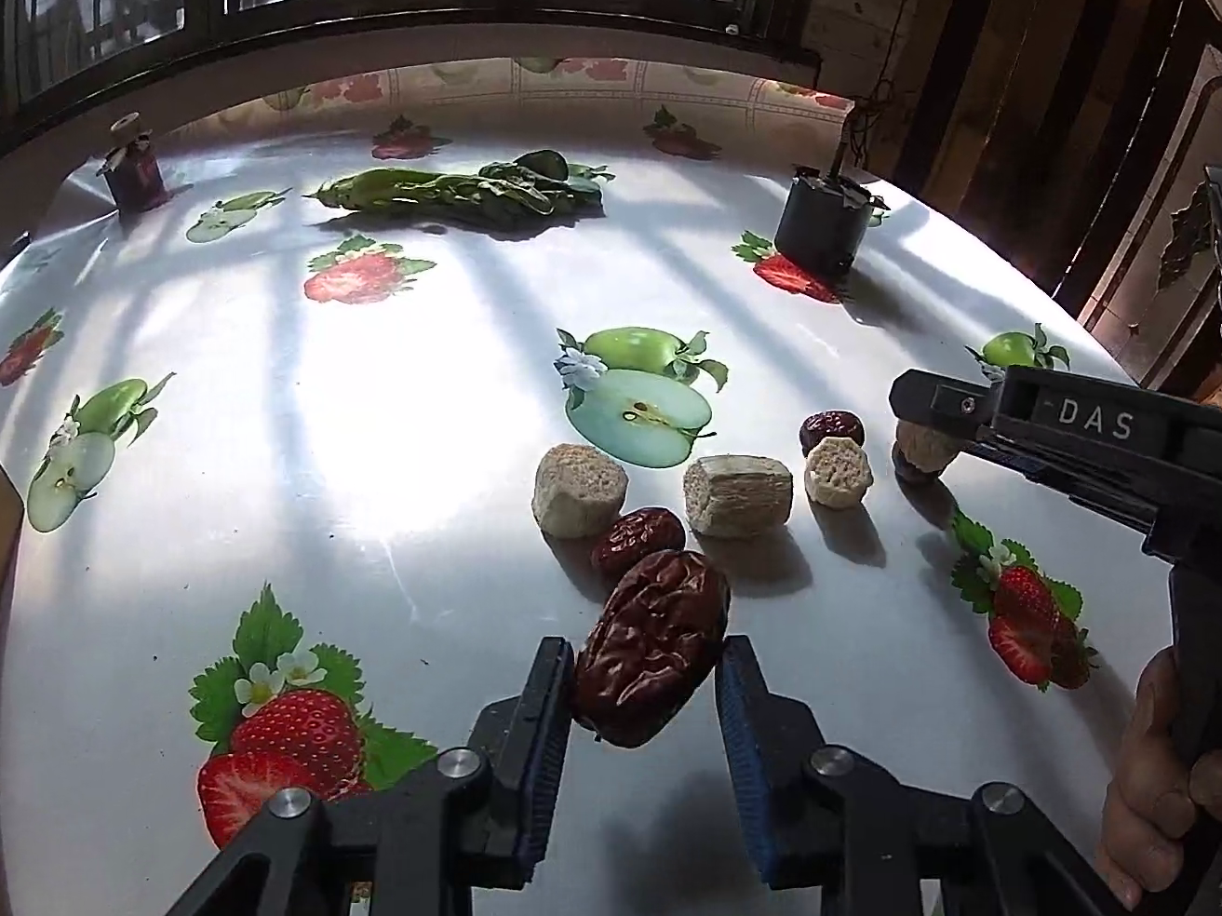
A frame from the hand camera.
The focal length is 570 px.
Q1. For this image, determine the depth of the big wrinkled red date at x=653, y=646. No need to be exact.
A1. 11 cm.

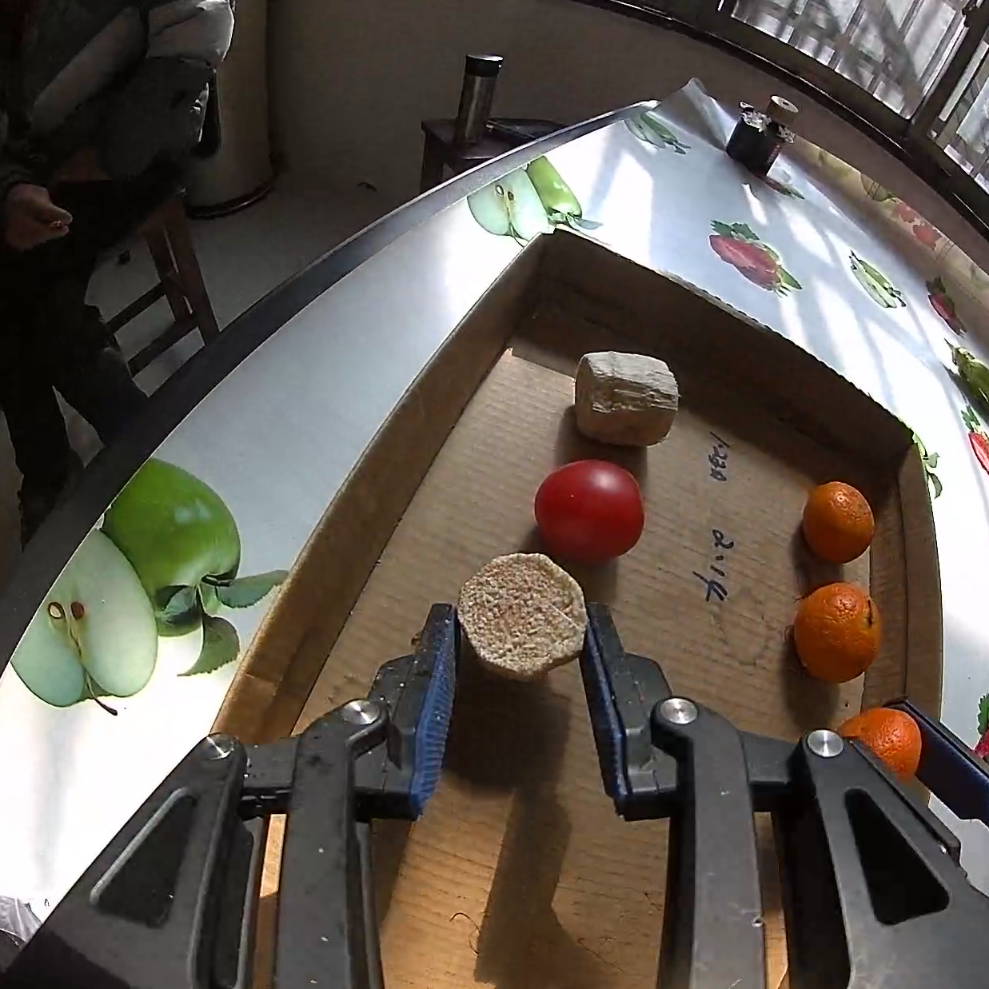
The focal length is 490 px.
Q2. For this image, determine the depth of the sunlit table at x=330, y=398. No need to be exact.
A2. 15 cm.

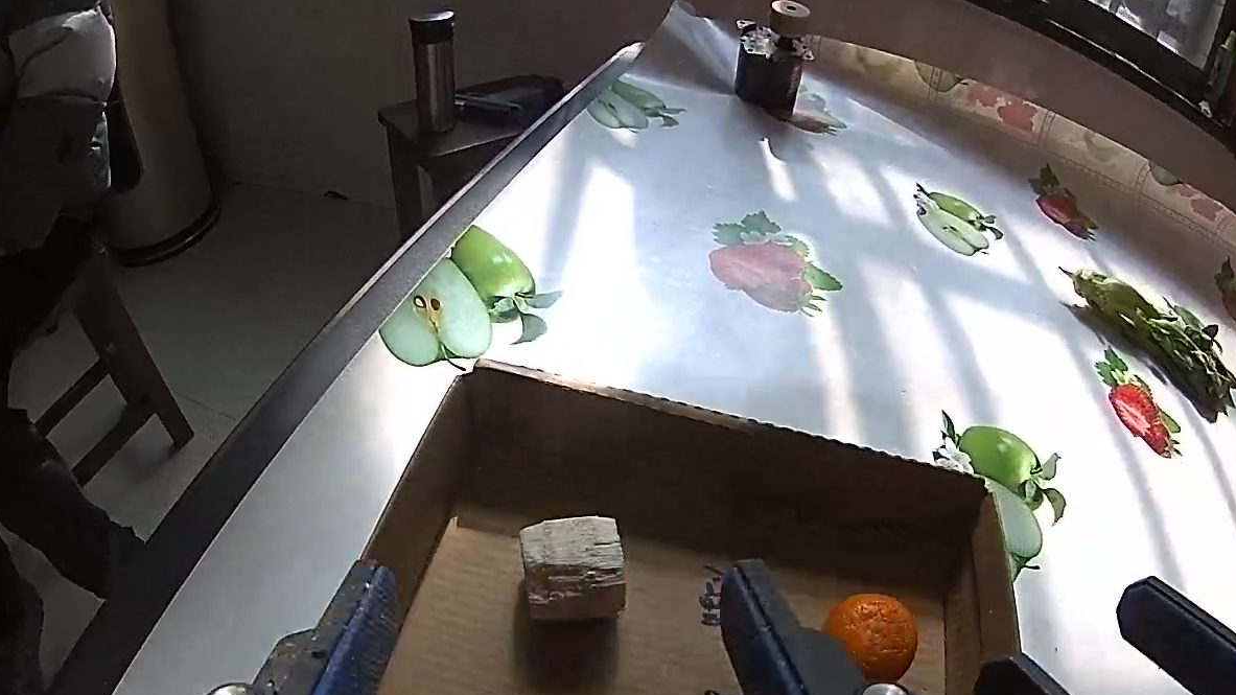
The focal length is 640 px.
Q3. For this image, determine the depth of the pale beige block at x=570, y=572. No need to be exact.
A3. 18 cm.

